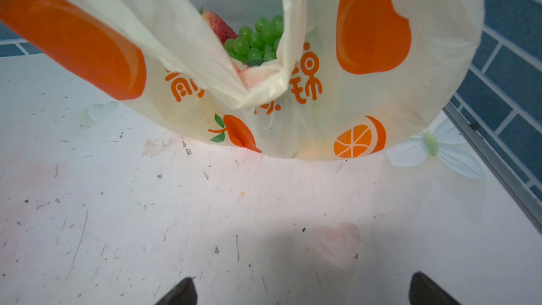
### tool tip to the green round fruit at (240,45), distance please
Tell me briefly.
Around 26.6 centimeters to the green round fruit at (240,45).

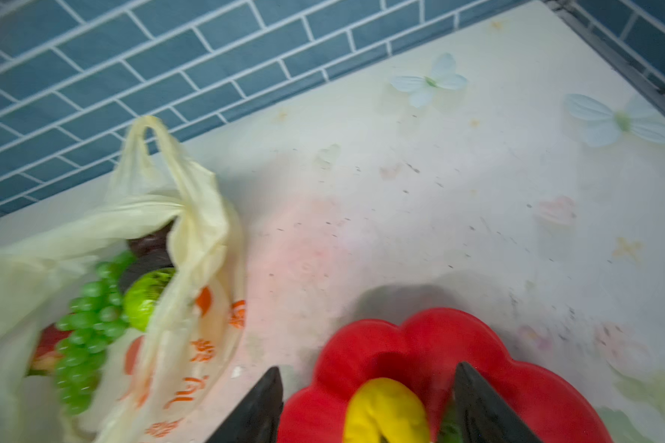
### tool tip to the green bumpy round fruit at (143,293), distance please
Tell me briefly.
Around 29.3 centimeters to the green bumpy round fruit at (143,293).

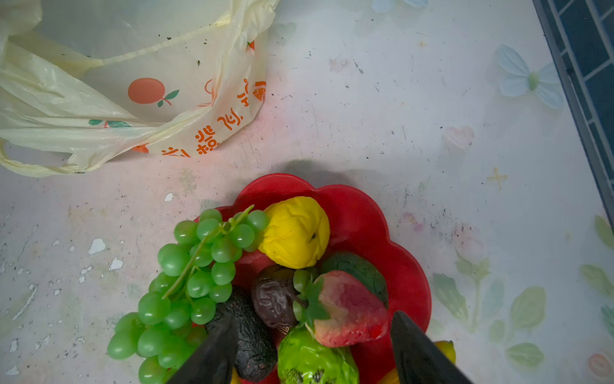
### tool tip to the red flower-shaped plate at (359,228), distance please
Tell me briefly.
Around 15.2 centimeters to the red flower-shaped plate at (359,228).

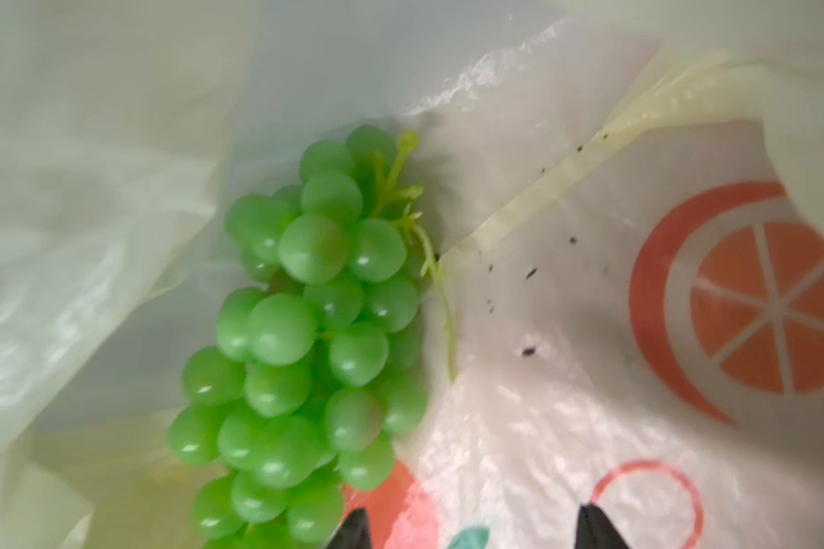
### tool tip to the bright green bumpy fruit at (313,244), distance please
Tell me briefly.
Around 7.8 centimeters to the bright green bumpy fruit at (313,244).

